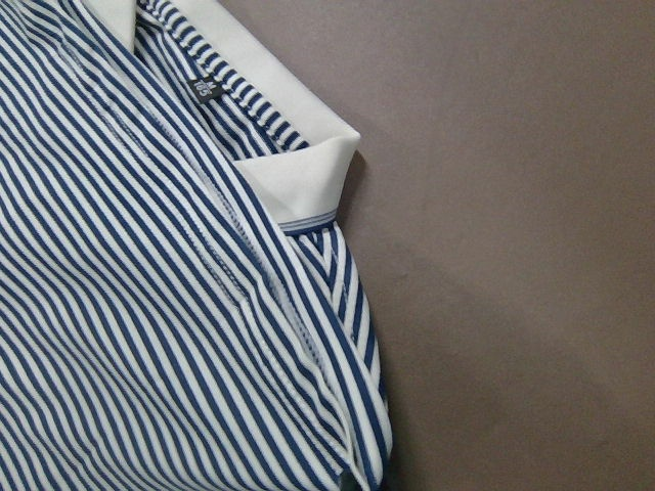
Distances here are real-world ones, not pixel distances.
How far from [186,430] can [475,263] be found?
0.151 m

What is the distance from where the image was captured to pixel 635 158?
0.213 metres

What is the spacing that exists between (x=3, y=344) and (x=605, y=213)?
1.000 feet

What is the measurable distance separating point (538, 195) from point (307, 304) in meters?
0.116

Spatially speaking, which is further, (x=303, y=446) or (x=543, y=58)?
(x=543, y=58)

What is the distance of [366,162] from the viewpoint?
0.753 ft

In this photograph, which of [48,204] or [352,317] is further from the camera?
[48,204]

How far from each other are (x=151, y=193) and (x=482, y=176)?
0.516ft

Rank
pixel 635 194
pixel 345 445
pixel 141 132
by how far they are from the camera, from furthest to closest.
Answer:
pixel 141 132, pixel 635 194, pixel 345 445

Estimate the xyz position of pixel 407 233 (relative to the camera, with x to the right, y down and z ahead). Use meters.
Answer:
(0.037, -0.005, 0.221)

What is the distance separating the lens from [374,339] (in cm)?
20.6

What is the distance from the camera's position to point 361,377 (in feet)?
0.618

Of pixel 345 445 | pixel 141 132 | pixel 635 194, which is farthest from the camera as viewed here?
pixel 141 132

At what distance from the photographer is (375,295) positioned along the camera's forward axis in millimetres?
219

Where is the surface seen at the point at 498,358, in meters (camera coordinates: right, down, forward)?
(0.074, 0.050, 0.207)

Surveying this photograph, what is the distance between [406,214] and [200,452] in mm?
142

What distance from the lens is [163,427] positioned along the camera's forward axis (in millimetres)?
218

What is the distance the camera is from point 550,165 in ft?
0.712

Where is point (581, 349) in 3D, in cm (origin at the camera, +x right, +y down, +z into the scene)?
(10.9, 4.5, 20.3)

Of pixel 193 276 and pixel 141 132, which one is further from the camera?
pixel 141 132

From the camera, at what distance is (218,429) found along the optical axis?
0.205 metres

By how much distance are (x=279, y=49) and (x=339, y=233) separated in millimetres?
104

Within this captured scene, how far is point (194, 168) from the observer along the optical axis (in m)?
0.228
